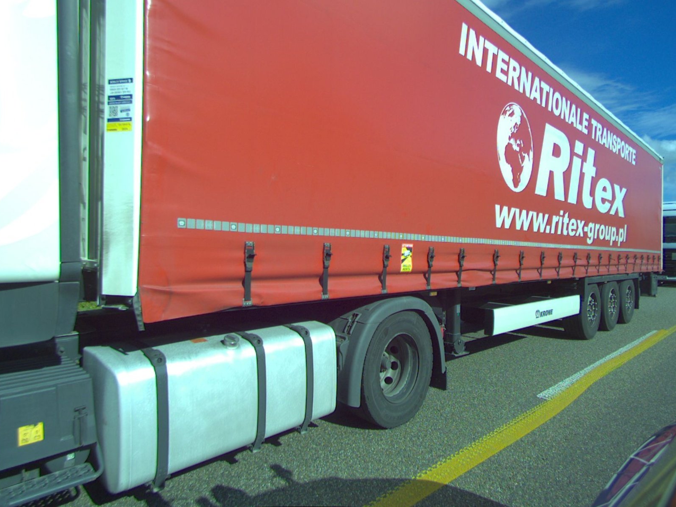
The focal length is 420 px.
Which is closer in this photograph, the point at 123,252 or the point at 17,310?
the point at 123,252

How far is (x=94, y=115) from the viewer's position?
1.89 meters

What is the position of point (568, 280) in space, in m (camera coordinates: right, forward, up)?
(3.90, 7.50, -0.45)

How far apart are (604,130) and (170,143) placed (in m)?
7.83

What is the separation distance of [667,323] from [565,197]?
17.5 feet

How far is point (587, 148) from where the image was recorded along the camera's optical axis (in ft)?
22.6

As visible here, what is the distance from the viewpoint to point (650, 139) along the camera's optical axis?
10.0 m

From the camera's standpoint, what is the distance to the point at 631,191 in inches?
353

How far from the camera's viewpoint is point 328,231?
9.52 feet

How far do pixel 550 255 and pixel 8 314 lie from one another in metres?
6.21

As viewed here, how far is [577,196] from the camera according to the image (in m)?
6.65

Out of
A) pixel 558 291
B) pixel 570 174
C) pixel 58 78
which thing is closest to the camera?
pixel 58 78

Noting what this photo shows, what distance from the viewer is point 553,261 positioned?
6.02 metres

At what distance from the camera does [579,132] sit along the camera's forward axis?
6.65 m

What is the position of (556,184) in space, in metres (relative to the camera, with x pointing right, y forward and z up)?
(3.00, 6.03, 0.92)

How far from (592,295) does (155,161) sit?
766 centimetres

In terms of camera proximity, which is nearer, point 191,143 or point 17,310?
point 191,143

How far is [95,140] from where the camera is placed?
191 cm

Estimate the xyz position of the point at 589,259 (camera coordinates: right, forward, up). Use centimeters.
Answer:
(396, 698, -8)

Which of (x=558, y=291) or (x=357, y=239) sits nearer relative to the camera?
(x=357, y=239)

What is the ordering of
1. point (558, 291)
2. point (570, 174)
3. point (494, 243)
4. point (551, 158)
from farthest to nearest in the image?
point (558, 291), point (570, 174), point (551, 158), point (494, 243)

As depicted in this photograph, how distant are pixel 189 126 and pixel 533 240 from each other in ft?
15.6

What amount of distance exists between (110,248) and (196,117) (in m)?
0.82
